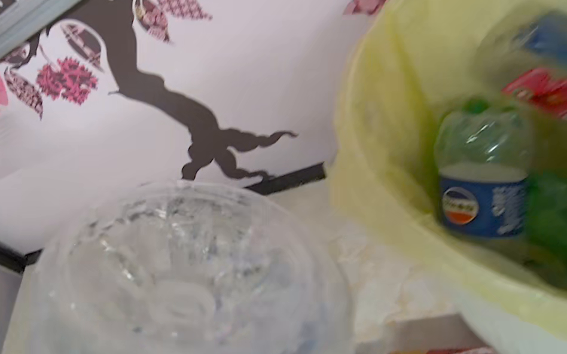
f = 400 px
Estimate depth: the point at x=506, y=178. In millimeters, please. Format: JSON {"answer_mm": 364}
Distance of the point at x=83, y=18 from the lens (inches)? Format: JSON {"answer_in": 16.7}
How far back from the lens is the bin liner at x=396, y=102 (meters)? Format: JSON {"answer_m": 0.359}
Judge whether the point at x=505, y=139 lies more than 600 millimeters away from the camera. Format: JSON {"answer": false}
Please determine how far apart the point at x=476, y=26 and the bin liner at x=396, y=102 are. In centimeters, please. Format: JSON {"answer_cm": 9.1}
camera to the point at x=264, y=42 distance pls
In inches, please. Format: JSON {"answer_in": 19.8}
